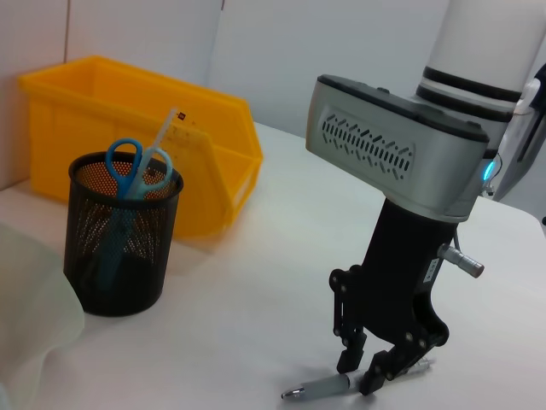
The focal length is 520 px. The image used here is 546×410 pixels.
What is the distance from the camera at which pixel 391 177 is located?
0.896ft

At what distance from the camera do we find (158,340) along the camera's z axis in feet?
1.294

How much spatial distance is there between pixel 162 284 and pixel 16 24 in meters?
0.269

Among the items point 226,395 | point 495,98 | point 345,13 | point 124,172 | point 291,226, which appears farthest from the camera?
point 345,13

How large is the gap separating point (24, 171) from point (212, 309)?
10.54 inches

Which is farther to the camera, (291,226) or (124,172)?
(291,226)

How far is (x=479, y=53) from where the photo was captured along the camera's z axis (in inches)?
10.55

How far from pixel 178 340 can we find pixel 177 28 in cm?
52.8

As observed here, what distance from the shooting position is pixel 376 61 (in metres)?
0.914

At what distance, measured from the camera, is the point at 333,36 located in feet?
2.960

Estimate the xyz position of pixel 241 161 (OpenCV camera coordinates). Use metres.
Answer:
(-0.029, -0.052, 0.598)

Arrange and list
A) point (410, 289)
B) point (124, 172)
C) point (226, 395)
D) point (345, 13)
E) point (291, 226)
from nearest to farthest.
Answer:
point (410, 289)
point (226, 395)
point (124, 172)
point (291, 226)
point (345, 13)

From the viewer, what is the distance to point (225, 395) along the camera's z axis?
363mm

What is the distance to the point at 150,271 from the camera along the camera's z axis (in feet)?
1.327

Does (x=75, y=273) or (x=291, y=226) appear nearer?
(x=75, y=273)

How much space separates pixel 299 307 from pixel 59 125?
279 millimetres

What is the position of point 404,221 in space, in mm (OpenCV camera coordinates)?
(80, 8, 305)

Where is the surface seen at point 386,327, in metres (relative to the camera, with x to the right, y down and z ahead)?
(0.076, 0.077, 0.334)

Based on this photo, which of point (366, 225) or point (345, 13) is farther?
point (345, 13)

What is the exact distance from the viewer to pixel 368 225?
652mm

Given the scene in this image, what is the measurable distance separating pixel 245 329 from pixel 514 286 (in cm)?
35.1

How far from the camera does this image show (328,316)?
470 mm

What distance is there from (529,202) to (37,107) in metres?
2.075
